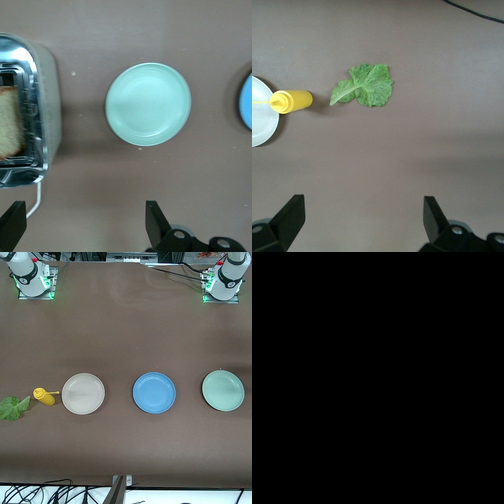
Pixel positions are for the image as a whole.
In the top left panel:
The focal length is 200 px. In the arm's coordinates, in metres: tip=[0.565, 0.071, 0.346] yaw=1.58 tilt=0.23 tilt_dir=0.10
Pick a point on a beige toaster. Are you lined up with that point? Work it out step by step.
Beige toaster: at (47, 104)
Going straight down, the gripper lands at: (92, 109)
Error right in the picture ≈ -0.073 m
Error up in the picture ≈ 0.043 m
Picture right, in the arm's axes = (cos(yaw), sin(yaw)) = (cos(1.58), sin(1.58)) = (-0.009, 1.000)
Picture up, in the arm's axes = (-sin(yaw), cos(yaw)) = (-1.000, -0.009)
Move = error right * picture right + error up * picture up = -0.073 * (-0.009, 1.000) + 0.043 * (-1.000, -0.009) = (-0.042, -0.073) m
Target = tip + move = (0.565, 0.071) + (-0.042, -0.073) = (0.523, -0.002) m
Length of the move = sqrt((-0.042)^2 + (-0.073)^2) = 0.084 m
Lined up (within 0.02 m)? 0.084 >= 0.02, so no
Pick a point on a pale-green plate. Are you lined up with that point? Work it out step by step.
Pale-green plate: at (148, 103)
Going straight down, the gripper lands at: (92, 109)
Error right in the picture ≈ 0.139 m
Error up in the picture ≈ 0.012 m
Picture right, in the arm's axes = (cos(yaw), sin(yaw)) = (cos(1.58), sin(1.58)) = (-0.009, 1.000)
Picture up, in the arm's axes = (-sin(yaw), cos(yaw)) = (-1.000, -0.009)
Move = error right * picture right + error up * picture up = 0.139 * (-0.009, 1.000) + 0.012 * (-1.000, -0.009) = (-0.013, 0.139) m
Target = tip + move = (0.565, 0.071) + (-0.013, 0.139) = (0.552, 0.210) m
Length of the move = sqrt((-0.013)^2 + 0.139^2) = 0.140 m
Lined up (within 0.02 m)? 0.140 >= 0.02, so no
